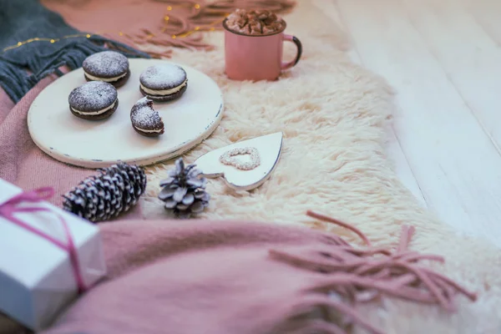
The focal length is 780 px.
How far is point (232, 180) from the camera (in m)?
0.933
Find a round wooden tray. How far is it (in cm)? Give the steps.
Pixel: (118, 126)
Edges: (29, 131), (221, 113)
Size in pixels = √((221 − 29)² + (131 − 113)²) = 193 px
Physical size ≈ 24.7 cm
Depth = focal length × physical size / size in pixels = 780 × 24.7 / 193 = 99.8 cm
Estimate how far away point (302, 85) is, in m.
1.125
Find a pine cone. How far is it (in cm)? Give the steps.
Pixel: (107, 193)
Edges: (66, 210), (145, 175)
Size in pixels = √((145 − 66)² + (210 − 175)²) = 86 px
Physical size ≈ 9.5 cm
Depth = focal length × physical size / size in pixels = 780 × 9.5 / 86 = 86.2 cm
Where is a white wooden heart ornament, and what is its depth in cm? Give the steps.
Pixel: (243, 161)
Edges: (202, 172), (280, 151)
Size in pixels = √((280 − 202)² + (172 − 151)²) = 81 px
Physical size ≈ 10.0 cm
Depth = focal length × physical size / size in pixels = 780 × 10.0 / 81 = 96.3 cm
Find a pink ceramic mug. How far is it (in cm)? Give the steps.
Pixel: (256, 55)
Edges: (225, 56), (301, 53)
Size in pixels = √((301 − 225)² + (56 − 53)²) = 76 px
Physical size ≈ 11.2 cm
Depth = focal length × physical size / size in pixels = 780 × 11.2 / 76 = 114.9 cm
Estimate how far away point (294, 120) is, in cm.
105.9
